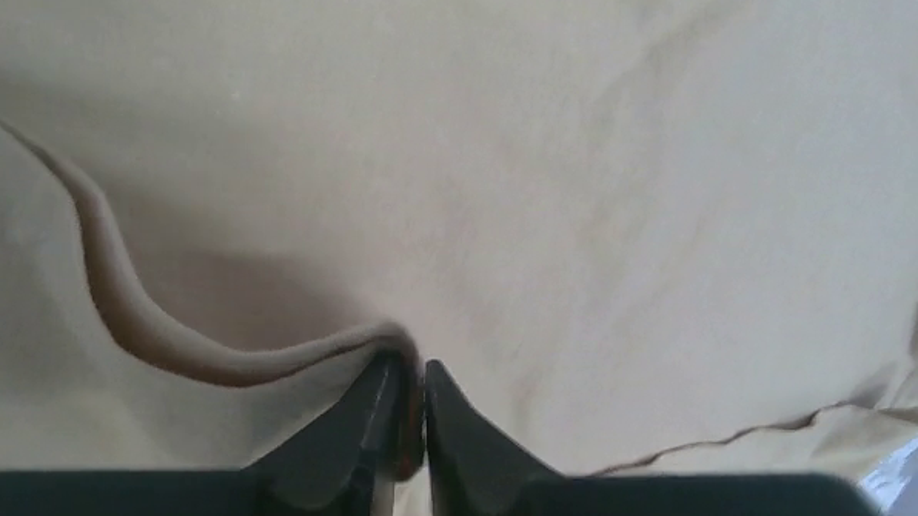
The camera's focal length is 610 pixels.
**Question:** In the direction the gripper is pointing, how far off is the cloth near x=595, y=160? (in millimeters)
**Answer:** About 78 millimeters.

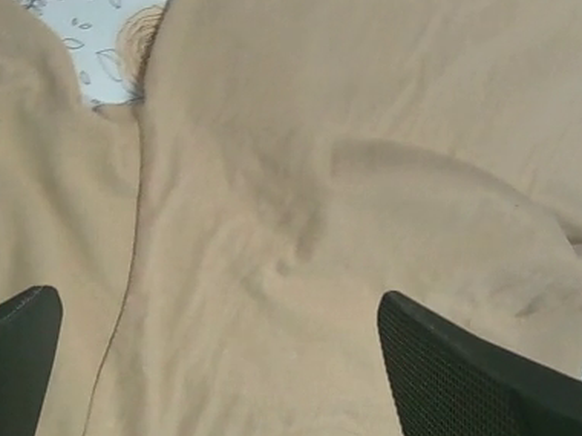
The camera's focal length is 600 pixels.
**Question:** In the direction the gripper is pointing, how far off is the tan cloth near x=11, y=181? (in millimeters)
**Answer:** About 95 millimeters.

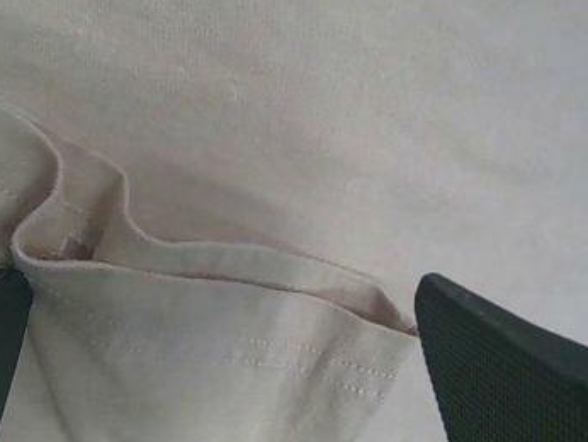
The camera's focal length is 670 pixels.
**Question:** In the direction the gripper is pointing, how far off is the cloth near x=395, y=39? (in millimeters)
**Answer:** About 65 millimeters.

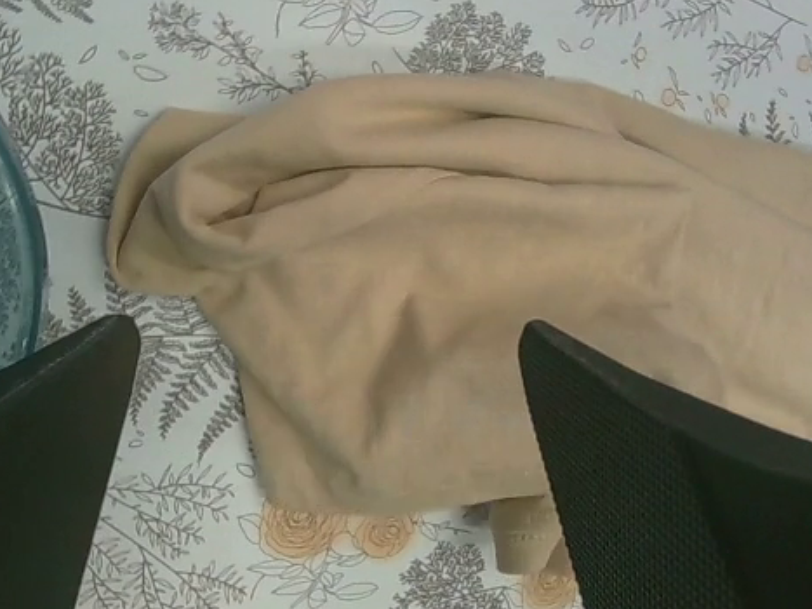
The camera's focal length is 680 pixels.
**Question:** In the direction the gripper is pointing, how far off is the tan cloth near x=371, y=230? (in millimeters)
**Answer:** About 89 millimeters.

